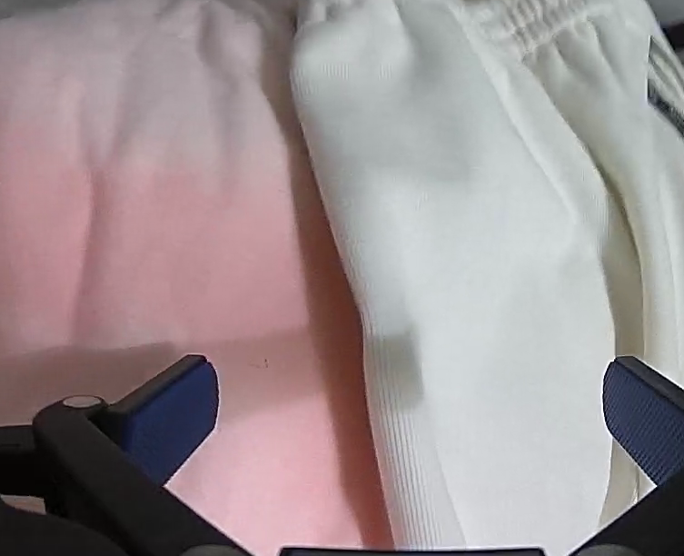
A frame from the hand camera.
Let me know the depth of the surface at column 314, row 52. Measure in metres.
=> ~0.237 m
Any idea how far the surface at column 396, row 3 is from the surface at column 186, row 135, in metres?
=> ~0.104 m
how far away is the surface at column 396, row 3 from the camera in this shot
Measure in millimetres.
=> ~252 mm
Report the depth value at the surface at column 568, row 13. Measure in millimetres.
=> ~332 mm
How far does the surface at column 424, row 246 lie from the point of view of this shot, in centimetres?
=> ~21.7 cm
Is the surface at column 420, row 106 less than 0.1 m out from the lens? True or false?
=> false
